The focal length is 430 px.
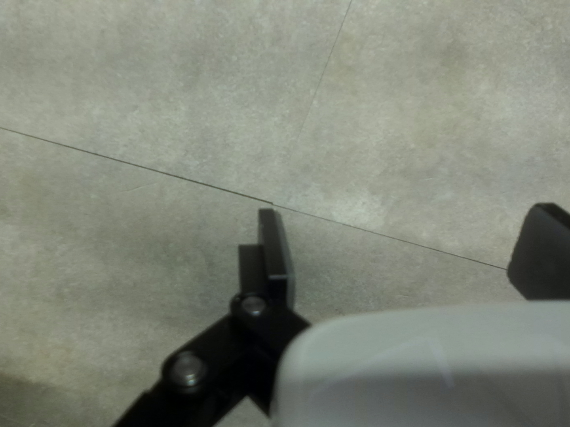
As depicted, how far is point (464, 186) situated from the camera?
0.295 metres

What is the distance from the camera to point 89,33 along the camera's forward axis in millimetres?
219

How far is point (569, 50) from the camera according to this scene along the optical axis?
0.263m

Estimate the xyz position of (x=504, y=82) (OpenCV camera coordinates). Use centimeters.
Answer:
(13.0, -7.8, 26.6)

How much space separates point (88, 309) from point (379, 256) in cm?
21.3

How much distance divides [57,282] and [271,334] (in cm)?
24.2

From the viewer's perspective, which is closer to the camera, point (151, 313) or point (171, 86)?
point (171, 86)

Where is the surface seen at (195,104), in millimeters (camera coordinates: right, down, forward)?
(-52, -63, 244)

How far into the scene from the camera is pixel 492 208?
30.6 centimetres

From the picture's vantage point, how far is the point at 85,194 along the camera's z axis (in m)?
0.258

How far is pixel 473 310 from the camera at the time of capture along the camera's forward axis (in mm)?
86

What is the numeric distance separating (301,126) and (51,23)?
148 millimetres

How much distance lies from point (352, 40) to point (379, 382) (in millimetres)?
213

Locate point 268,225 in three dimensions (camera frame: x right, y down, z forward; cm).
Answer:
(-0.5, 0.4, 13.2)

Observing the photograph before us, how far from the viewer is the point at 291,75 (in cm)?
24.5

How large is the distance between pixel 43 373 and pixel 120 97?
22.9 centimetres

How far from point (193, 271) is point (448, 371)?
0.788ft

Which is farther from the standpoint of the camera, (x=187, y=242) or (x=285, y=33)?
(x=187, y=242)

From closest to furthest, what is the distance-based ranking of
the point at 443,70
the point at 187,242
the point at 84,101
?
the point at 84,101 → the point at 443,70 → the point at 187,242

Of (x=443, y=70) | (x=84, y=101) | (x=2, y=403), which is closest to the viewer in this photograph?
(x=84, y=101)

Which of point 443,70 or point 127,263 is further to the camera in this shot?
point 127,263

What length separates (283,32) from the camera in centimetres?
23.4

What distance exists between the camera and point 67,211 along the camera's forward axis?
0.855ft
